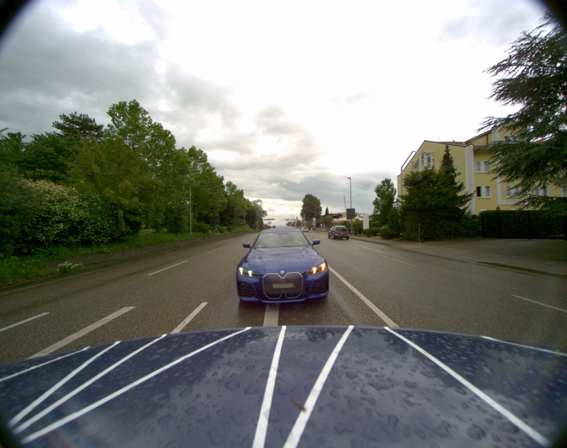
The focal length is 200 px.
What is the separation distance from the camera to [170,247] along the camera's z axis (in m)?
15.5

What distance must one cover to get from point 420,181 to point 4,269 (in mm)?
22031

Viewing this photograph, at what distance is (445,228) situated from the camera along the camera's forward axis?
15.3 metres

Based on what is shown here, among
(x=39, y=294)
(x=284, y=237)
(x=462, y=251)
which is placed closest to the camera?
(x=284, y=237)

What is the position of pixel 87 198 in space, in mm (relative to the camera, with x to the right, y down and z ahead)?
(-9801, -1379, 9890)

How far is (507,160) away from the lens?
8.21 meters

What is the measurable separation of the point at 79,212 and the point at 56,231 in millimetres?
1741

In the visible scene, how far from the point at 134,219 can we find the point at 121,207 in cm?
87

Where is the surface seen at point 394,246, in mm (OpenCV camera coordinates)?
(8218, 1550, 14908)

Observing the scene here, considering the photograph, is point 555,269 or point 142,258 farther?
point 142,258

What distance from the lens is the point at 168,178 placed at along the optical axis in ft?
53.2

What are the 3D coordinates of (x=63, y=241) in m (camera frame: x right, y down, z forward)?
(-9.82, 0.69, 8.86)

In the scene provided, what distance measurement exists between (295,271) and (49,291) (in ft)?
25.7

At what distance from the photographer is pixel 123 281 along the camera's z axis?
6.85 metres

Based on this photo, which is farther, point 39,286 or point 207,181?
point 207,181

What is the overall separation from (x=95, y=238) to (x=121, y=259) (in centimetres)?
166

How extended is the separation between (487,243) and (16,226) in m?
23.8

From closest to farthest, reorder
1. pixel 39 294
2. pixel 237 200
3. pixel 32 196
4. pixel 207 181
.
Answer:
pixel 39 294
pixel 32 196
pixel 207 181
pixel 237 200

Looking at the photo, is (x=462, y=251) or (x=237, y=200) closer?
(x=462, y=251)

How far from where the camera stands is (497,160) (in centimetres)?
1021

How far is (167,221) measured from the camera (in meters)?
17.6

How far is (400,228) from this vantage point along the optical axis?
17220mm

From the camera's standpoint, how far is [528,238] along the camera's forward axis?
1270 centimetres
